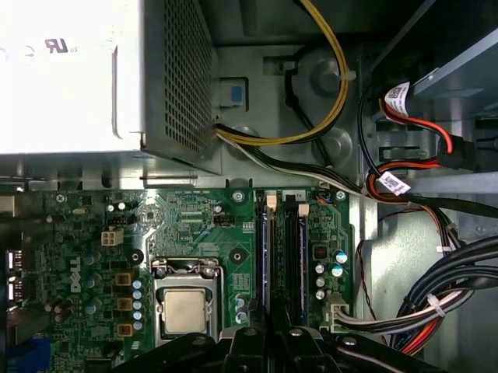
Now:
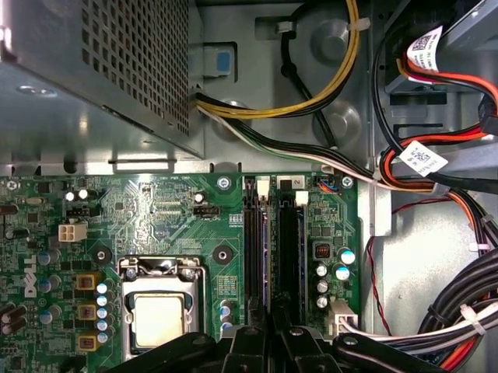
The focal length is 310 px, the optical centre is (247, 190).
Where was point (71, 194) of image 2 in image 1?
[111, 206]
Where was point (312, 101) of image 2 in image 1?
[311, 132]
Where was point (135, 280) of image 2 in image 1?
[164, 277]
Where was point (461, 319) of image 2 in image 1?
[427, 306]
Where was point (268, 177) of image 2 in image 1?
[275, 191]
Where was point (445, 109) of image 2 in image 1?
[421, 134]
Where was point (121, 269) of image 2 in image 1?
[153, 268]
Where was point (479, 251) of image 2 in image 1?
[443, 252]
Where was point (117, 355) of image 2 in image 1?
[149, 340]
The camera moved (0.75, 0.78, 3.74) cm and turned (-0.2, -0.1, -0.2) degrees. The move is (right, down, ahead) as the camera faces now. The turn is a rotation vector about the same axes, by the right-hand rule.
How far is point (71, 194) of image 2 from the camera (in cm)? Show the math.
Match in image 1: (111, 206)
Lens distortion: small
Corrected for the turn = (111, 206) rotated by (0.2, 0.1, 0.2) degrees = (112, 204)
Disparity in x = 112 - 71 = 41 px
Pixels from centre = 112 - 247 = -135 px
Depth = (focal length * move right - pixels from centre * move ahead) / disparity = (310 * 0.75 - (-135) * 3.74) / 41 = (232.5 - (-504.9)) / 41 = 737.4 / 41 = 18.0 cm
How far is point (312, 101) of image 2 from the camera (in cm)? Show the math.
Match in image 1: (311, 132)
Lens distortion: small
Corrected for the turn = (311, 132) rotated by (0.2, 0.1, 0.2) degrees = (312, 131)
Disparity in y = 131 - 101 = 30 px
Pixels from centre = 131 - 190 = -59 px
Depth = (focal length * move down - pixels from centre * move ahead) / disparity = (310 * 0.78 - (-59) * 3.74) / 30 = (241.8 - (-220.66)) / 30 = 462.46 / 30 = 15.4 cm
